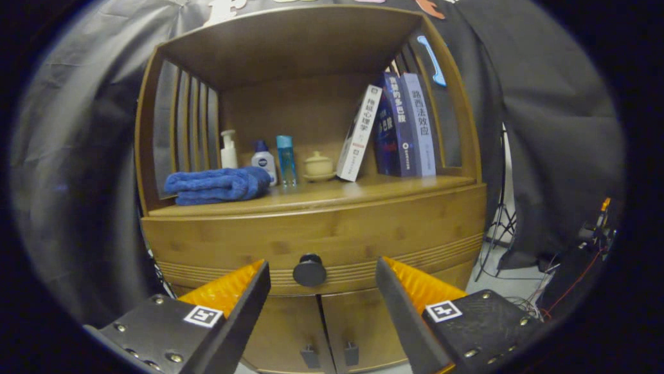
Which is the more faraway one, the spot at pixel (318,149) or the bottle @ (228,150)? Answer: spot at pixel (318,149)
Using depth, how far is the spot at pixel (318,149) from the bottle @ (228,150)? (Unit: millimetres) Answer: 262
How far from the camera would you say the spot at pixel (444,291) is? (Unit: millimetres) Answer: 88
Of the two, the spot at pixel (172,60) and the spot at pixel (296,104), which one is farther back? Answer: spot at pixel (296,104)
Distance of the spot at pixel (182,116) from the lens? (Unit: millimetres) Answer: 364
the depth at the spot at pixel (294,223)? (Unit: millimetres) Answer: 249
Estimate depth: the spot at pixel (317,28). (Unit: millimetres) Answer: 317
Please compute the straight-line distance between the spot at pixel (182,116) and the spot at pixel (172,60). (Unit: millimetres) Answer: 168
